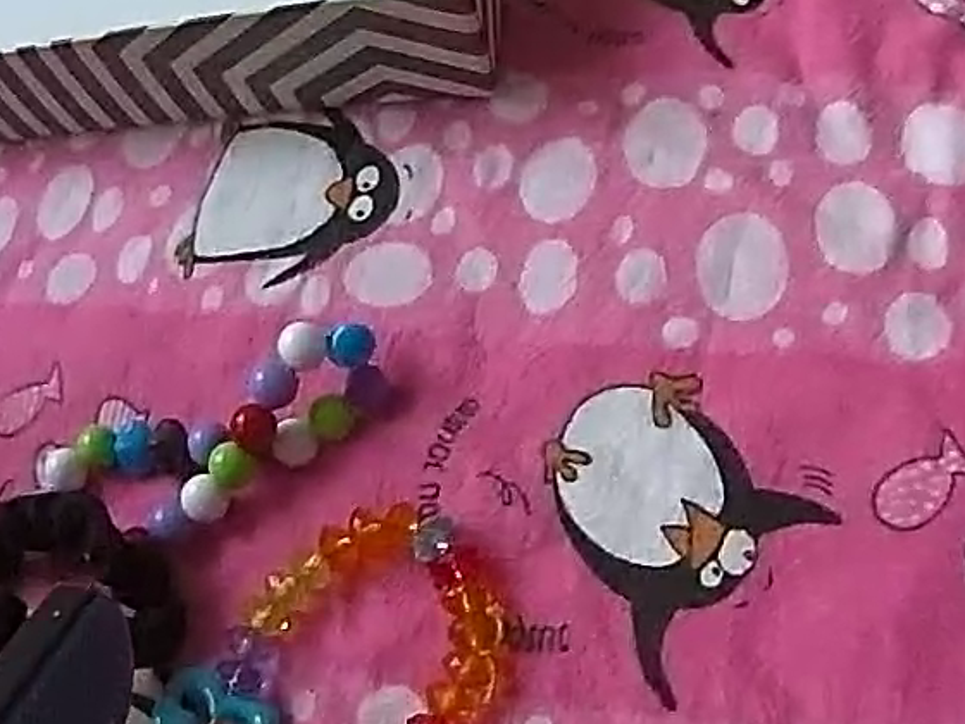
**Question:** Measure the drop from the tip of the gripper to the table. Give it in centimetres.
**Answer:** Approx. 5.2 cm.

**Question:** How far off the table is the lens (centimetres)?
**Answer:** Approx. 18.1 cm.

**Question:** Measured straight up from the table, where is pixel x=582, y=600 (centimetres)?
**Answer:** Approx. 0.0 cm.

